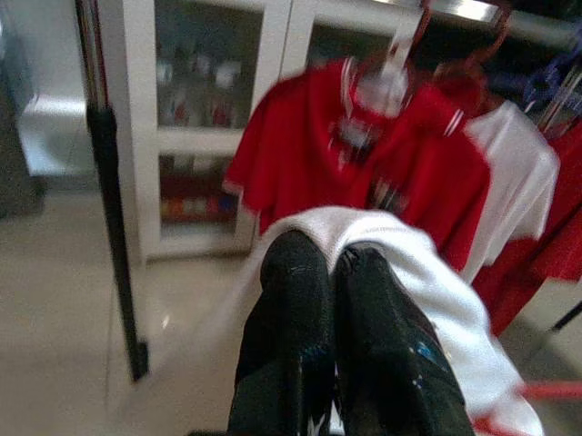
Please tell me the depth of the point at (x=344, y=248) as seen from the camera. Report lengths in metres. Answer in JSON.
=> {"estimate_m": 0.085}
how far apart the point at (x=102, y=175) and the point at (x=344, y=248)
Report lengths in metres. Answer in JSON.
=> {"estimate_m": 0.477}
From the camera, how far is the point at (x=556, y=233), in metres? Answer in JSON.
=> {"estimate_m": 0.632}
I'd like to know the distance between the point at (x=211, y=152) and the point at (x=556, y=233). Report lengths in metres. Answer in JSON.
=> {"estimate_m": 0.798}
Quick sanity check: the point at (x=174, y=74) more than 2m out from the camera? Answer in JSON.
=> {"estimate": false}
